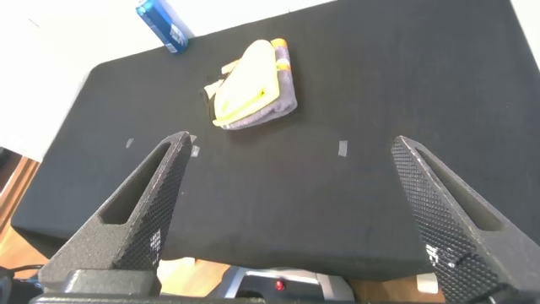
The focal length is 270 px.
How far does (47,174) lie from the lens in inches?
31.70

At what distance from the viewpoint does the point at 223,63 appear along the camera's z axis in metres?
0.72

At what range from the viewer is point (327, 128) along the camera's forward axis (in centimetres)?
50.4

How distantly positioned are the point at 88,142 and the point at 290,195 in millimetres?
672

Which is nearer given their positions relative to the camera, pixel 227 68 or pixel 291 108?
pixel 291 108

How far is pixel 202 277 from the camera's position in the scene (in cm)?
50.2

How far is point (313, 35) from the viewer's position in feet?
2.10

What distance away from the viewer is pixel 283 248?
0.43 metres

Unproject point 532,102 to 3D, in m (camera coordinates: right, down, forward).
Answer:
(0.385, -0.076, 0.394)

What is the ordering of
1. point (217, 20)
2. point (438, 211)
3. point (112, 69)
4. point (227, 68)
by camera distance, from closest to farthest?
1. point (438, 211)
2. point (227, 68)
3. point (217, 20)
4. point (112, 69)

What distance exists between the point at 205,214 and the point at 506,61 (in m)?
0.57

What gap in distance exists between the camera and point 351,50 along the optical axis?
1.884ft

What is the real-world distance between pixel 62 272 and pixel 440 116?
1.640 ft

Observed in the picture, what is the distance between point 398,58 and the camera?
0.52 meters

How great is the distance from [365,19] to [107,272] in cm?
67.6

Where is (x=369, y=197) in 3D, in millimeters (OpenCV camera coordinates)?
(154, 64, 417)

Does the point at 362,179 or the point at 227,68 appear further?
the point at 227,68

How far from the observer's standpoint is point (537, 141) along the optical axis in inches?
14.49

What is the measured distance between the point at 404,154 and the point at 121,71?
102.4 cm

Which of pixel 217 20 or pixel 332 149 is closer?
pixel 332 149

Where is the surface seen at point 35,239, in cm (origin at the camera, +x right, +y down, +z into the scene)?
(-63.1, 22.9, 73.7)

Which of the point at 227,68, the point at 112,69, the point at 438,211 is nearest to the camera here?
the point at 438,211

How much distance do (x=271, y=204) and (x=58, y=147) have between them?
0.77 m
